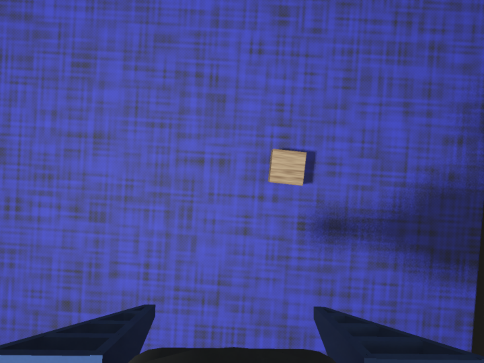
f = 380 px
Q1. How far off is the cube near [287, 167] from the fingertips in each gripper direction, in inches?
A1. 1.8 right / 2.5 up / 7.3 forward

Q2. How far off is the point at [127, 19] from the fingertips in each gripper direction, in inches?
A2. 4.1 left / 8.1 up / 8.7 forward

Q3. How far off is the point at [89, 318] from the fingertips in each gripper direction, in inches?
A3. 5.7 left / 3.4 down / 8.8 forward

